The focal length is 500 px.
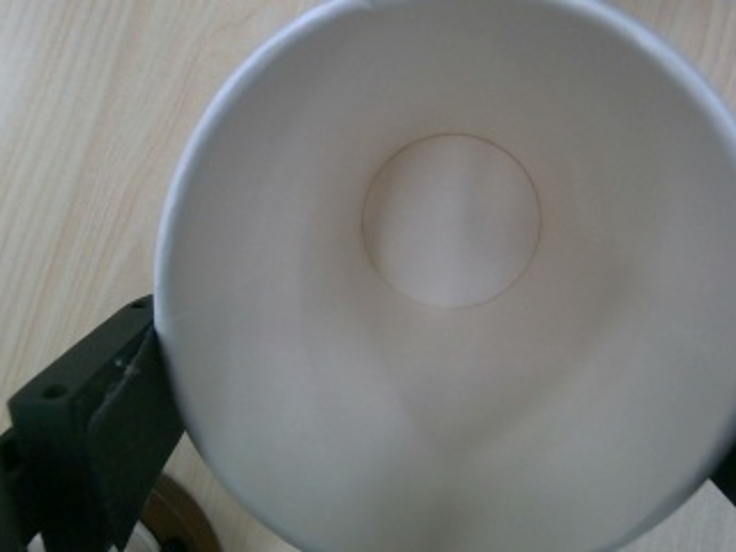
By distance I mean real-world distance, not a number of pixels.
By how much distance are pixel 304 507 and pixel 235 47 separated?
183mm

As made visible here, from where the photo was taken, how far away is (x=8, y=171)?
0.655ft

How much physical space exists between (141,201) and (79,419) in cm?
15.4

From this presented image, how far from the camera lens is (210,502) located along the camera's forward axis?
18.6cm

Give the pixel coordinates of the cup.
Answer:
[456, 217]

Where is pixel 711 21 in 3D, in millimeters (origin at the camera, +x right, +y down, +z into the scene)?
(131, -97, 189)

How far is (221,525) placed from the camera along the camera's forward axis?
18.5 cm

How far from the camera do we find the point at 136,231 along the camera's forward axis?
19.6cm

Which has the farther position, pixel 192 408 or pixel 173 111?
pixel 173 111

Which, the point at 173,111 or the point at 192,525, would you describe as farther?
the point at 173,111

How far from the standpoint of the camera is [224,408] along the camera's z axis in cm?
8.1

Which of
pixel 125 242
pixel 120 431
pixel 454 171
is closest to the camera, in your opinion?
pixel 120 431

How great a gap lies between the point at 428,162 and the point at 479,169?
18 mm

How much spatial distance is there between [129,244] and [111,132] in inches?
1.84

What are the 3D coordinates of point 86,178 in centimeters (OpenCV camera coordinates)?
(-11.2, -3.9, 19.8)

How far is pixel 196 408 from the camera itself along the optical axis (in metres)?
0.079

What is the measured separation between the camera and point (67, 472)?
6.1cm

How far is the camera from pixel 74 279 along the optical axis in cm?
19.5
